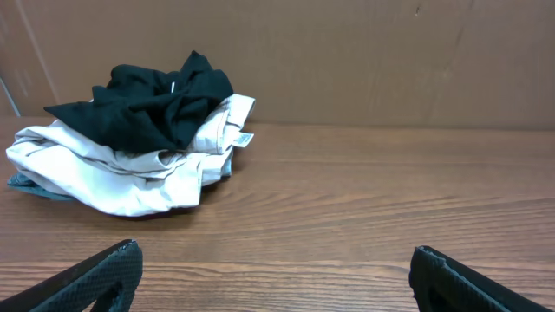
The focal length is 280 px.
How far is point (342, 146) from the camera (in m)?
0.548
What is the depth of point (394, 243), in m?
0.333
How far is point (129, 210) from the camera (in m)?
0.315
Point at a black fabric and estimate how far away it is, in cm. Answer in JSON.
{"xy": [140, 120], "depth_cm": 30.5}
